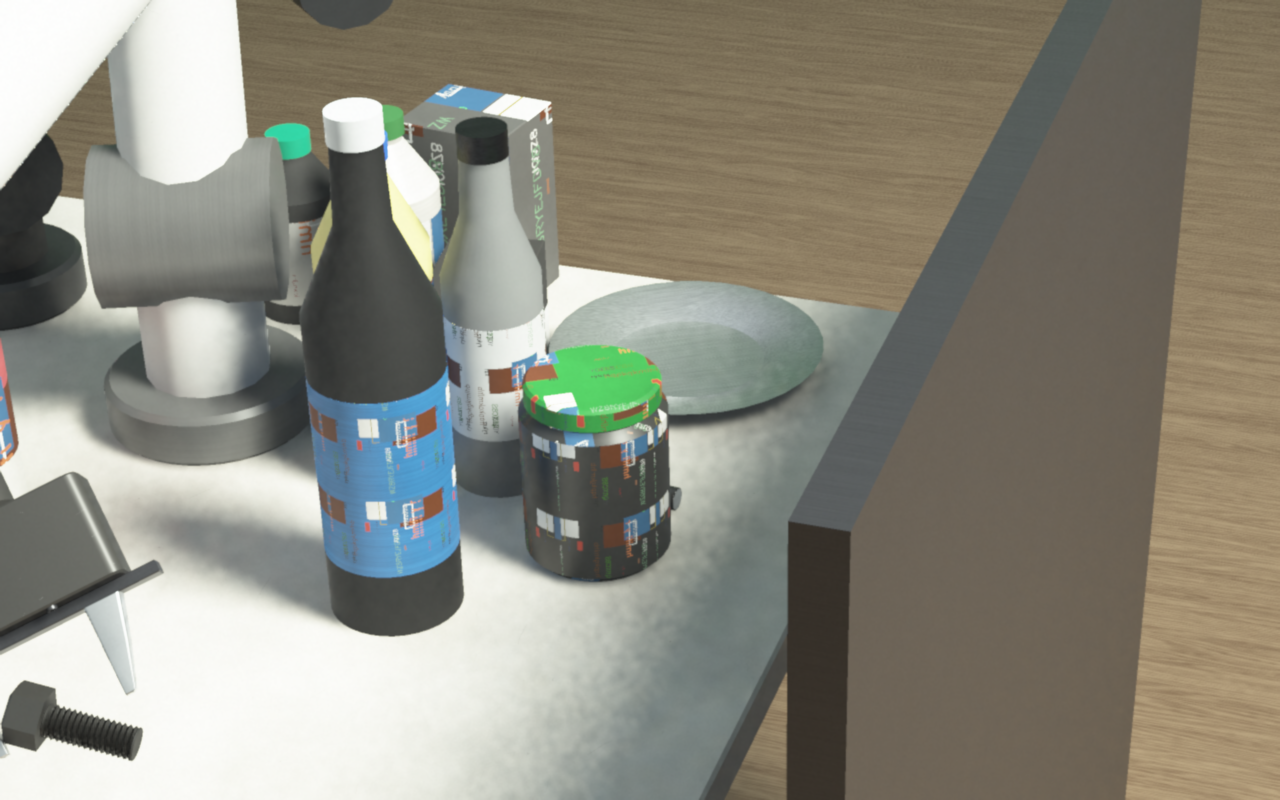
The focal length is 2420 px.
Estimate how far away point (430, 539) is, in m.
1.32
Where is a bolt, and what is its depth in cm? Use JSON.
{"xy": [47, 720], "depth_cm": 105.5}
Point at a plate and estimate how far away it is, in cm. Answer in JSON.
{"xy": [703, 340], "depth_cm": 162.3}
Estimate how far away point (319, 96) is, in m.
3.59
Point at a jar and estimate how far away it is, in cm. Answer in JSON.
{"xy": [595, 462], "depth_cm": 134.0}
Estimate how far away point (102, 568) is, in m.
1.06
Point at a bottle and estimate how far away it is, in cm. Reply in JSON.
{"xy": [379, 401], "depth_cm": 127.0}
